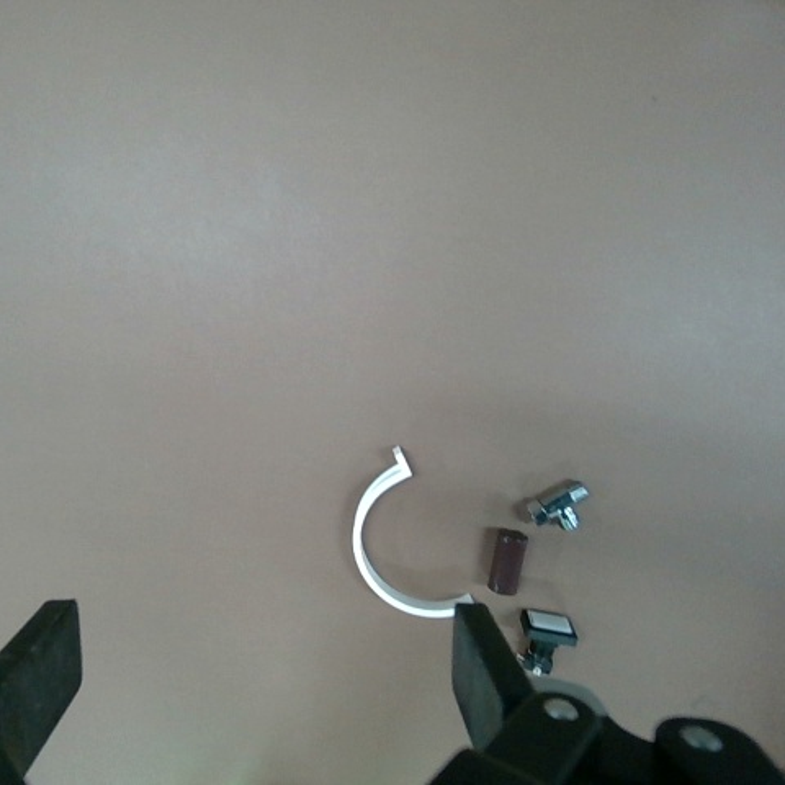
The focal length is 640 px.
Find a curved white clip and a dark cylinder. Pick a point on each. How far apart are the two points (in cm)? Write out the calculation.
Curved white clip: pixel (434, 609), depth: about 65.3 cm
Dark cylinder: pixel (509, 548), depth: about 62.9 cm
Offset in the image plane: about 9.8 cm
Depth offset = 65.3 - 62.9 = 2.4 cm
Straight-line distance = sqrt(offset in the image plane^2 + depth offset^2) = sqrt(9.8^2 + 2.4^2) = 10.1 cm
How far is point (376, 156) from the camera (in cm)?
61.4
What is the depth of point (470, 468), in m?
0.65
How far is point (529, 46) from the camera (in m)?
0.58
